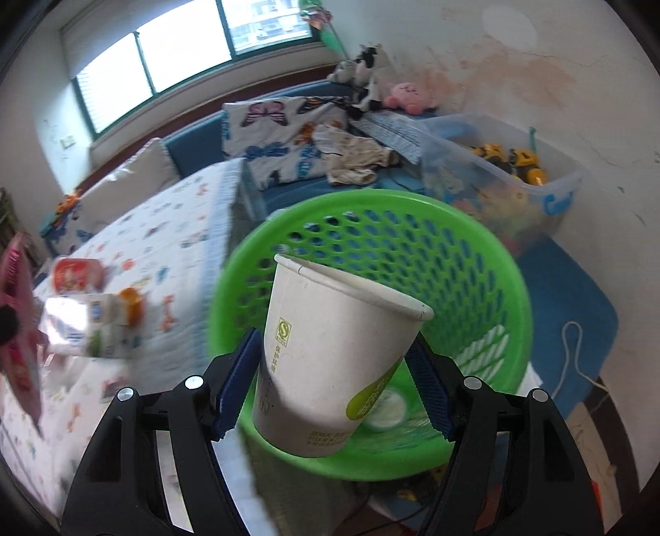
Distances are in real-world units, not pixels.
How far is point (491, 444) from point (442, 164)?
0.68m

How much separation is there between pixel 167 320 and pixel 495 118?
3.128 feet

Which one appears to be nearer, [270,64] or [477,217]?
[477,217]

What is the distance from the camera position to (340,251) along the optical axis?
1.053 feet

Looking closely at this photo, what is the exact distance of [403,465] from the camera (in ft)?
0.35

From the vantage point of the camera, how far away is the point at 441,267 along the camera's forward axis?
283mm

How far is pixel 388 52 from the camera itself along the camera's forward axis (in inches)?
33.50

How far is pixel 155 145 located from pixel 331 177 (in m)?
0.88

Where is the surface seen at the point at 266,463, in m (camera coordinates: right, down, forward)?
(-0.044, 0.133, 0.129)

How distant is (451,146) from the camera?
49.9 cm

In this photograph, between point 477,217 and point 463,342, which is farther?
point 477,217

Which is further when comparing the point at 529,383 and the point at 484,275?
the point at 529,383

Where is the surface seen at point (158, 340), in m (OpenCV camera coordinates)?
(-0.174, 0.075, 0.203)

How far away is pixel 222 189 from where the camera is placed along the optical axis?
39.9 cm

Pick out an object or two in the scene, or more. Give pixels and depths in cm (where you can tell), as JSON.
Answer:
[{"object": "green basket", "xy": [487, 264], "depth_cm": 21.6}, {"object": "clear toy bin", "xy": [536, 182]}, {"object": "paper cup", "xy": [330, 355], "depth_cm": 8.3}]

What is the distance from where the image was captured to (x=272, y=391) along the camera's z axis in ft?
0.31

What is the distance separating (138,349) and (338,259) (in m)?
0.26

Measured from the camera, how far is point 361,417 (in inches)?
3.75
